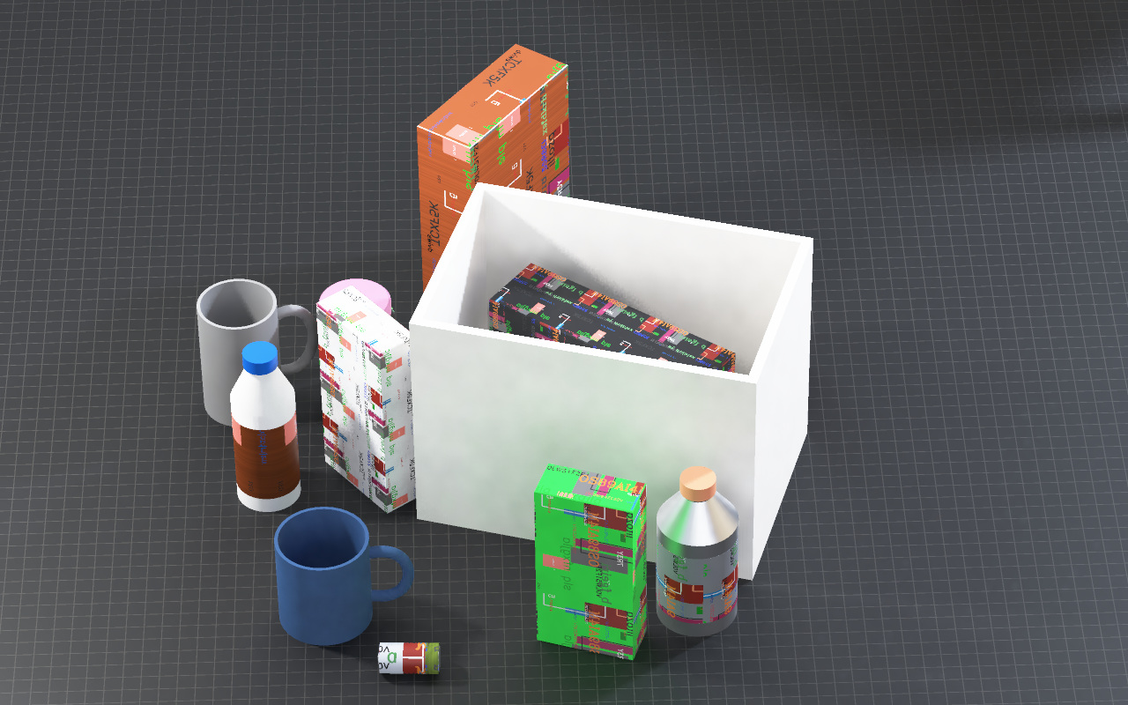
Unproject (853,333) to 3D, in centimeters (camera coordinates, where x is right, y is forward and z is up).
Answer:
(26.3, 419.4, 1.7)

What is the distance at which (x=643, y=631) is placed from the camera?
388.3 centimetres

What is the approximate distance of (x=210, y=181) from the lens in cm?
437.8

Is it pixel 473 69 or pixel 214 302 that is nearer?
pixel 214 302

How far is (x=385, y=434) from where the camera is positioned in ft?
12.971

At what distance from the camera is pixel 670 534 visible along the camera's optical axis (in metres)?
3.830

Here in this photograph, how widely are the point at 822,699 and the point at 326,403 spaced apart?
0.521 metres

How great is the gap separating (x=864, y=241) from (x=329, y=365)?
23.15 inches

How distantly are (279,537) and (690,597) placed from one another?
348 mm

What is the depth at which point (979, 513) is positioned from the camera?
4004mm

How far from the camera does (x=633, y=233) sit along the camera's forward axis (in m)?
3.988

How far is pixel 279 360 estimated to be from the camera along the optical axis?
409.4 centimetres

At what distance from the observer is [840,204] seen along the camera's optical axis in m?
4.341

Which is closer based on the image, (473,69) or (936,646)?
(936,646)

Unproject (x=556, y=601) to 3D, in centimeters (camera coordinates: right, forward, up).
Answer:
(-0.6, 385.0, -20.8)

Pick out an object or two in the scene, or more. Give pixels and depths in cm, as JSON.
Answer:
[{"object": "battery", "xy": [409, 657], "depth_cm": 384.0}, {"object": "mug", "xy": [330, 575], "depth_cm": 383.5}]

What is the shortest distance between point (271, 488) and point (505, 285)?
0.880 ft

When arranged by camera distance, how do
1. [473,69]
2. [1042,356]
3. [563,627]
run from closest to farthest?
[563,627]
[1042,356]
[473,69]
